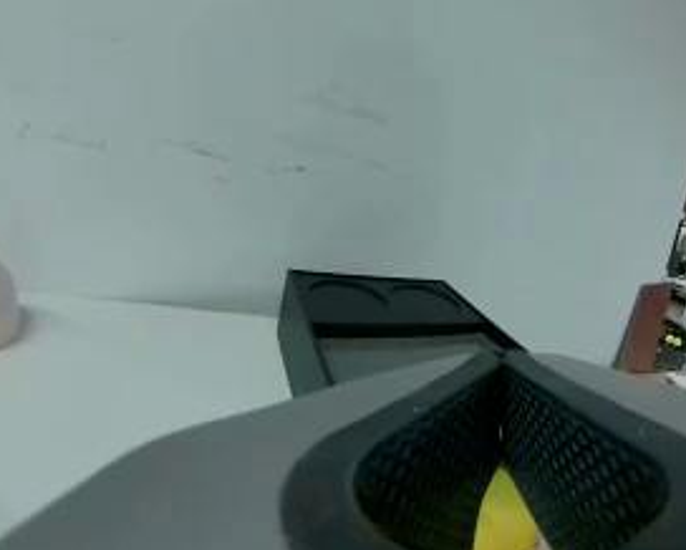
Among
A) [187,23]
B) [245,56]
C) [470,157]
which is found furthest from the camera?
[470,157]

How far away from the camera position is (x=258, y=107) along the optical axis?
0.415 metres

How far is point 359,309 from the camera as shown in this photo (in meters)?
0.401

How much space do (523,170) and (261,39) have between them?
19.26 inches

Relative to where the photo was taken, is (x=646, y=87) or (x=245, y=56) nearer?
(x=245, y=56)

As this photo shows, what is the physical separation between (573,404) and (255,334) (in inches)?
16.24

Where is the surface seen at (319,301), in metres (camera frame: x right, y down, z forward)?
(-0.023, 0.026, 0.398)

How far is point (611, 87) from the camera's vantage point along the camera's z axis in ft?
2.086

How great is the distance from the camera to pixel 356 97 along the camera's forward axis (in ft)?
1.472

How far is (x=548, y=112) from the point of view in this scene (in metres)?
0.586

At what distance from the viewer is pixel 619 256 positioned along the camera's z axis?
944 millimetres

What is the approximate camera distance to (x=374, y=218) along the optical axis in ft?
1.754

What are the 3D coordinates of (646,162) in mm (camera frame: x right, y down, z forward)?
(867, -291, 833)

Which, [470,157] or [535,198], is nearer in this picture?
[470,157]

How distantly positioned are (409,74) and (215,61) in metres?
0.243

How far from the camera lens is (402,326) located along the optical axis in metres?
0.386

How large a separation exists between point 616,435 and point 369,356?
0.290 m

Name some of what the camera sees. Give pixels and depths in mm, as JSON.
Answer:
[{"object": "box", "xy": [361, 316], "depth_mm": 385}]
